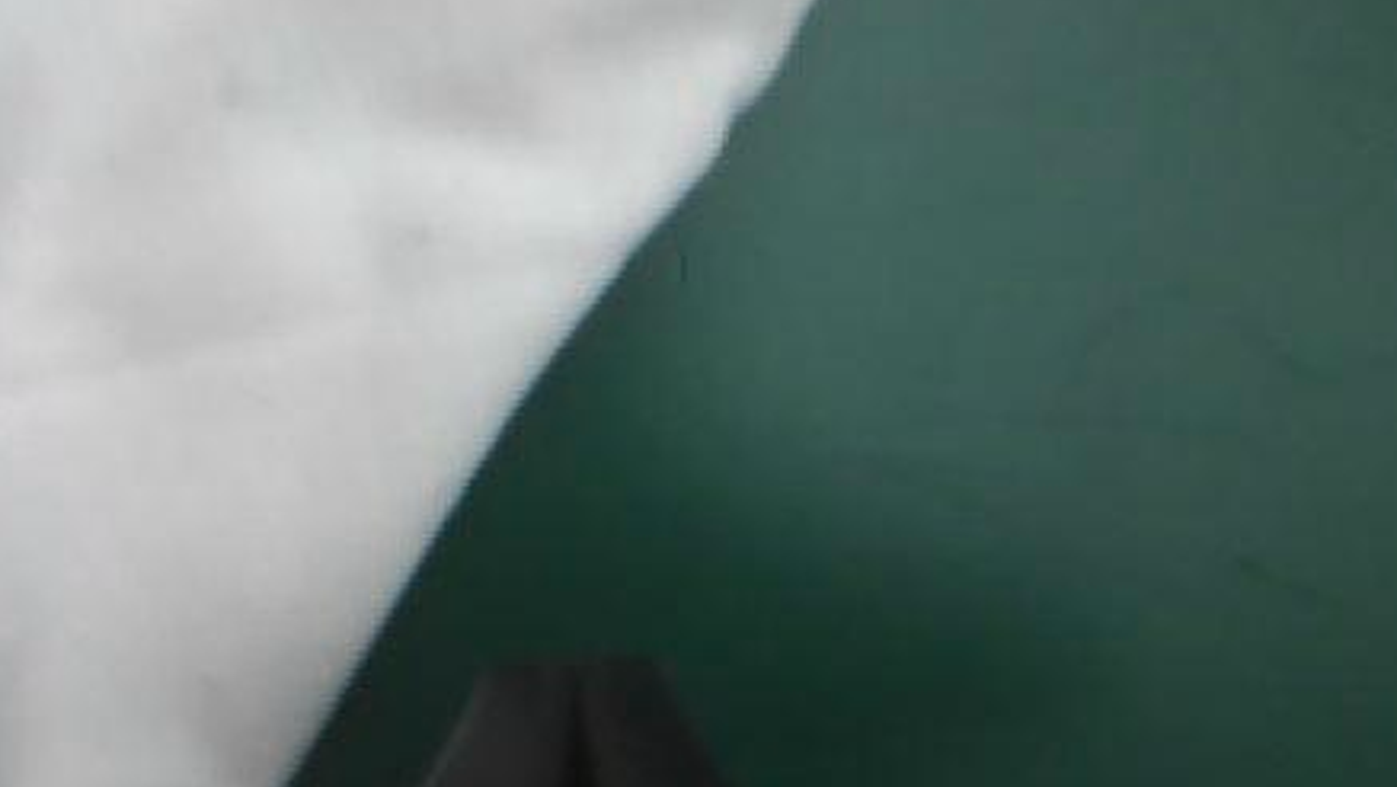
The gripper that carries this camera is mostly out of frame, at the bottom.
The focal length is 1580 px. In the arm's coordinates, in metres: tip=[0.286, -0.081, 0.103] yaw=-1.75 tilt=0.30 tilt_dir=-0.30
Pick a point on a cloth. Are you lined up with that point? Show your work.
Cloth: at (123, 97)
Where the gripper would land: (569, 686)
Gap right in the image ≈ -0.037 m
Gap up in the image ≈ 0.053 m
Image right, in the arm's axes = (cos(yaw), sin(yaw)) = (cos(-1.75), sin(-1.75)) = (-0.178, -0.984)
Image up, in the arm's axes = (-sin(yaw), cos(yaw)) = (0.984, -0.178)
Move = gap right × image right + gap up × image up = -0.037 × (-0.178, -0.984) + 0.053 × (0.984, -0.178) = (0.059, 0.027) m
Target = tip + move = (0.286, -0.081) + (0.059, 0.027) = (0.345, -0.054) m
Length of the move = √(0.059² + 0.027²) = 0.065 m
Lined up (within 0.02 m)? 0.065 ≥ 0.02, so no
